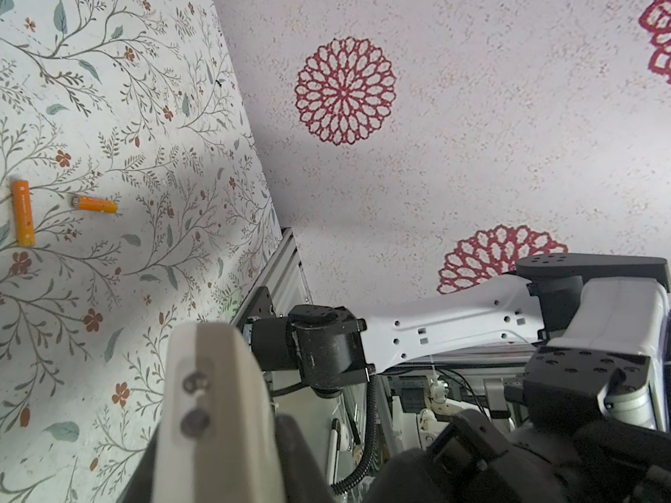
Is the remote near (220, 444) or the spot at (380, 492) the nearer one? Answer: The remote near (220, 444)
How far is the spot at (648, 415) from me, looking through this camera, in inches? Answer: About 11.7 inches
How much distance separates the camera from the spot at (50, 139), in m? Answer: About 0.254 meters
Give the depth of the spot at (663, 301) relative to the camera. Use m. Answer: About 0.442 meters
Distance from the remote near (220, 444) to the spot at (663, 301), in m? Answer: About 0.476 meters
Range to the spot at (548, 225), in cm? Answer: About 75.5 centimeters
